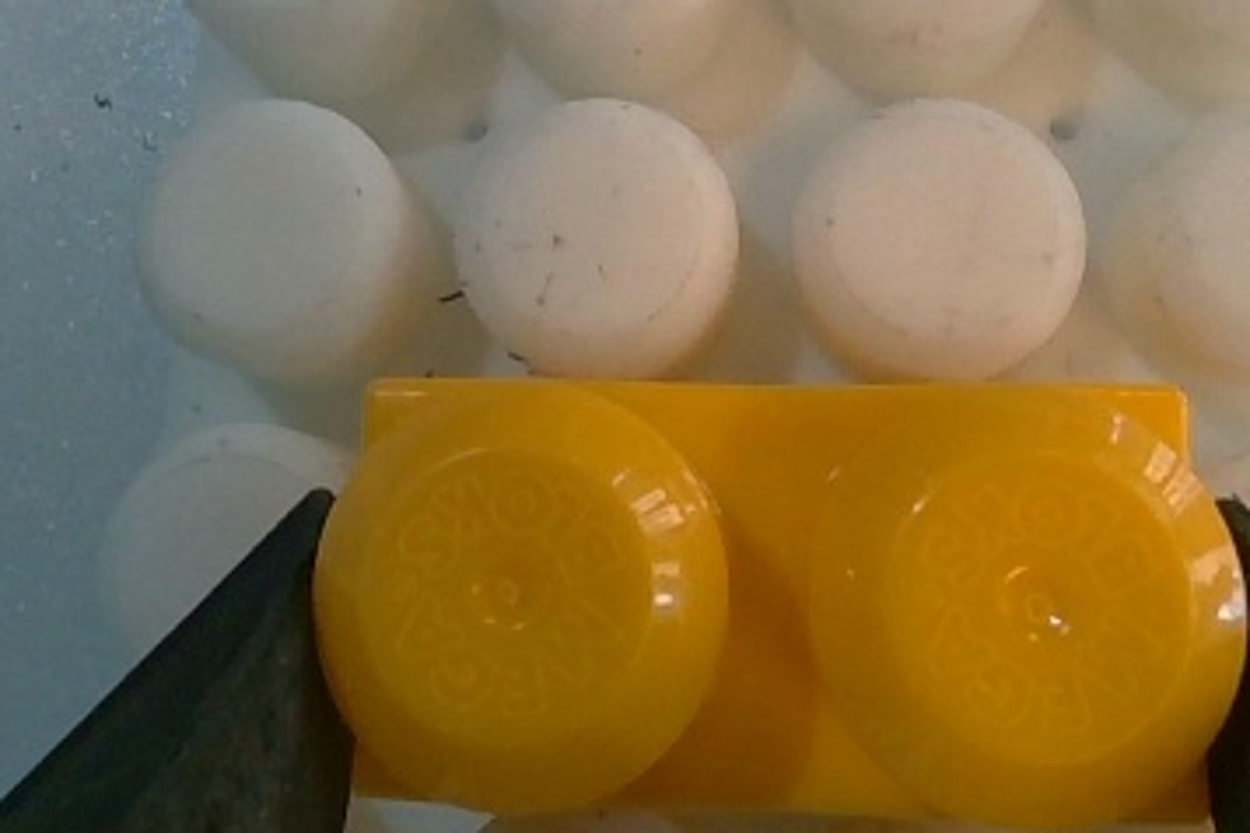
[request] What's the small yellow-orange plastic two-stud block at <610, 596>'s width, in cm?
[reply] 2.7 cm.
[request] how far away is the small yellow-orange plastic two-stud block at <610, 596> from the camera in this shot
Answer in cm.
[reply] 8.1 cm.
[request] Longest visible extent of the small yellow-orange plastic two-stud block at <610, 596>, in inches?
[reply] 2.1 in.
